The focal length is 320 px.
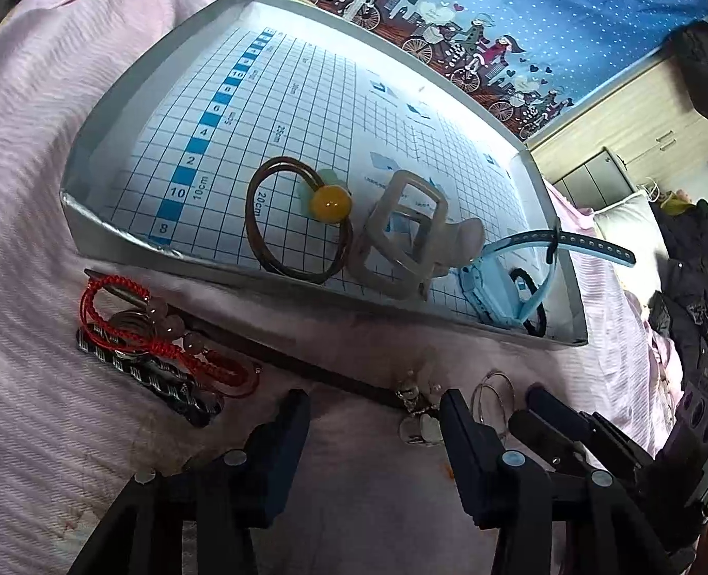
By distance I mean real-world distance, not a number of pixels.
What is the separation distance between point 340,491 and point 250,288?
0.261 ft

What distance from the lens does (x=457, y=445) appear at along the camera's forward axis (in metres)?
0.086

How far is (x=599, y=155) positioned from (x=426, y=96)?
1.171 metres

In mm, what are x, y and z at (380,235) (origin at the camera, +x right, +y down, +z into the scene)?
(11, -22, 131)

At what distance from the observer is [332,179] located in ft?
0.502

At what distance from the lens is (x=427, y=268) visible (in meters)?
0.134

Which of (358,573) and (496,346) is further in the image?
(496,346)

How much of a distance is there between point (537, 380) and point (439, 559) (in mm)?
163

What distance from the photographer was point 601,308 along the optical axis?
0.302 meters

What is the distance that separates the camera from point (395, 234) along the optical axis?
0.540 feet

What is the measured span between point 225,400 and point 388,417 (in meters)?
0.067

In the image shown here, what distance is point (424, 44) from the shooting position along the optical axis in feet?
2.244

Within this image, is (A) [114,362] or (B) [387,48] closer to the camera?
(A) [114,362]

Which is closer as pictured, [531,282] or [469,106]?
[531,282]

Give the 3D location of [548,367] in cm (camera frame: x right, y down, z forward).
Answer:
(15.8, 6.2, 21.8)

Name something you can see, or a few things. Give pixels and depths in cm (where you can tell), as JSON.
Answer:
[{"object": "yellow bead", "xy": [330, 203], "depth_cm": 13.3}, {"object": "dark hair stick", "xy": [289, 361], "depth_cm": 11.6}, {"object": "red braided bracelet", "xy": [128, 324]}, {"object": "pearl clip", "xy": [417, 422], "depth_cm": 12.5}, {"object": "silver tray", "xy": [107, 216]}, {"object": "patterned hair clip", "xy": [148, 376], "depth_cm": 8.2}]

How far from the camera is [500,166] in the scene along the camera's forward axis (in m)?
0.309

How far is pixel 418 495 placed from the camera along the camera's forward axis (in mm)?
106
